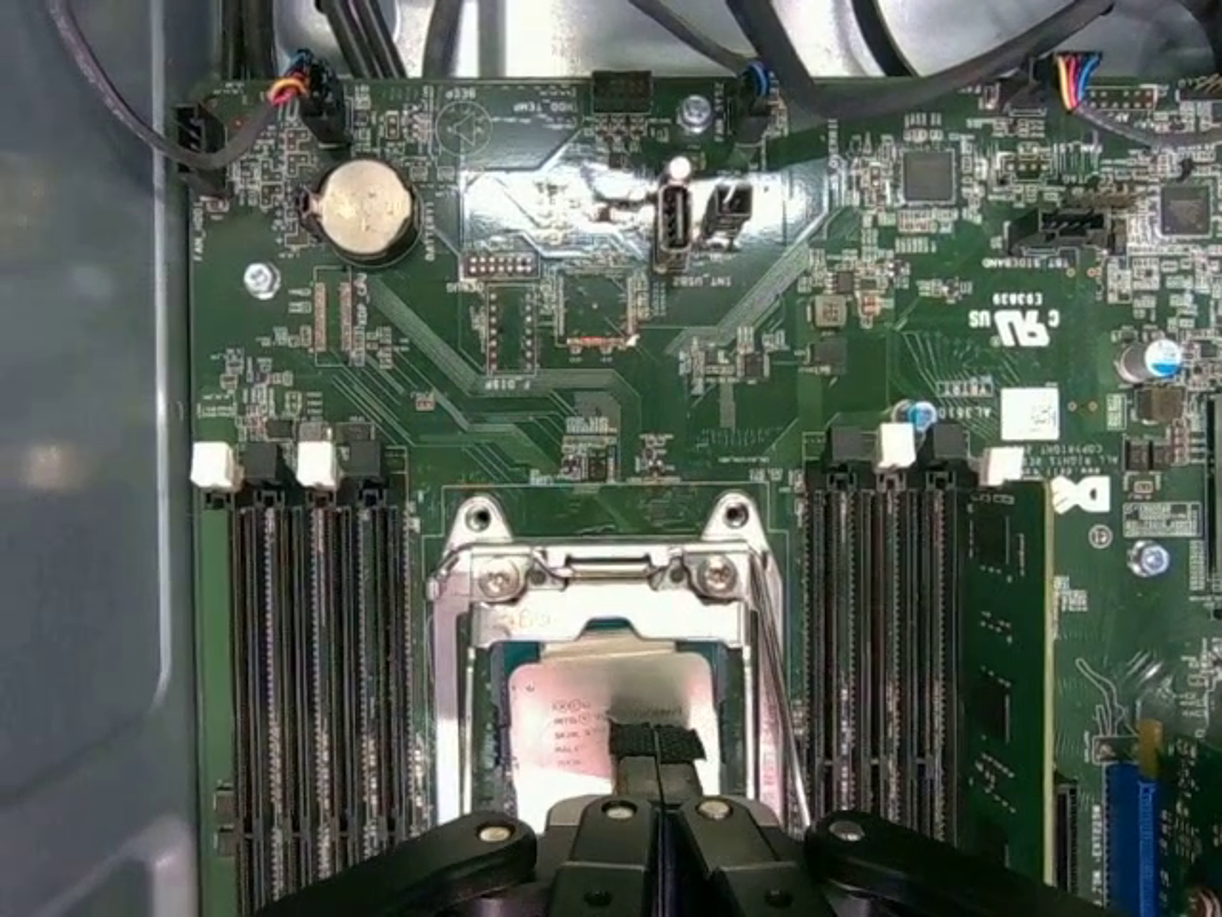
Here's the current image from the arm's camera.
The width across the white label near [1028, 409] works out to 0.013 metres.
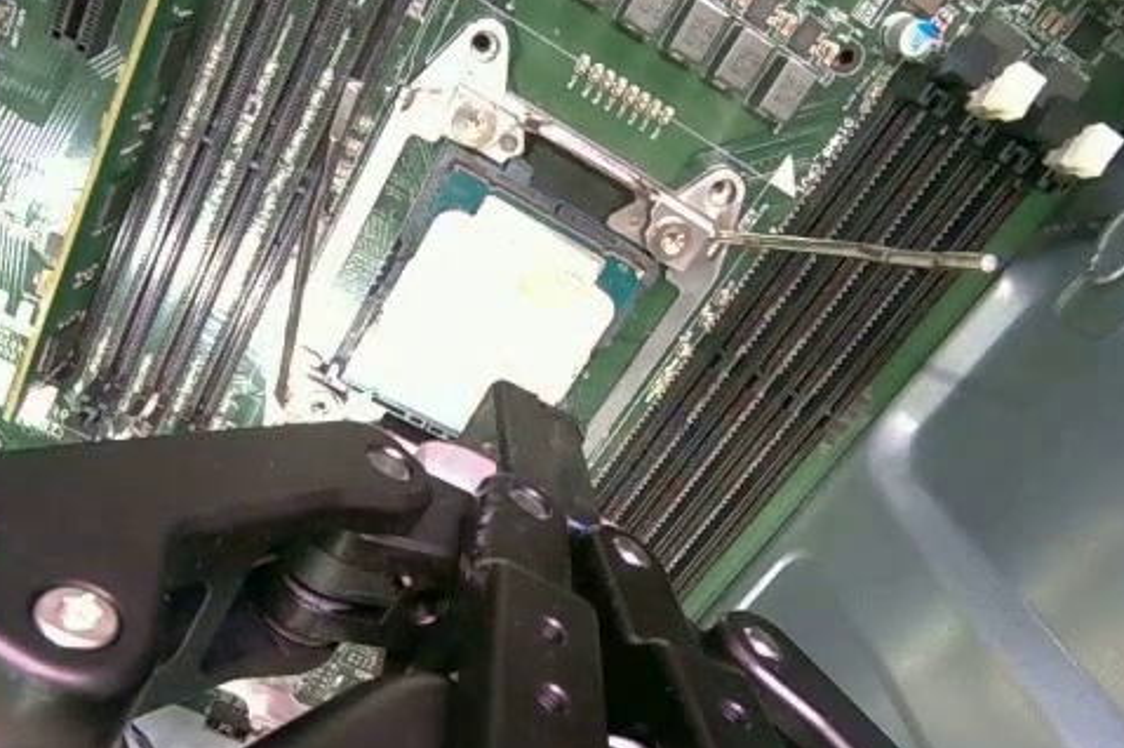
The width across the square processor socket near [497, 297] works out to 0.044 metres.
